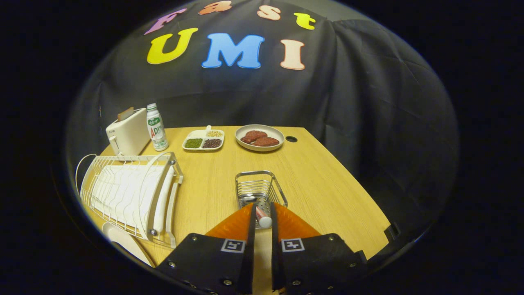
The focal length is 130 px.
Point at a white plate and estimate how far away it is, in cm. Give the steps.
Position in the image: (273, 133)
Edges: (236, 137), (283, 137)
Size in pixels = 283 - 236 = 47 px
True size ≈ 18.7 cm
Depth = focal length × true size / size in pixels = 130 × 18.7 / 47 = 51.7 cm
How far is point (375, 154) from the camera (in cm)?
61.4
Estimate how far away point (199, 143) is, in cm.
44.6
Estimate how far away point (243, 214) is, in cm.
11.6
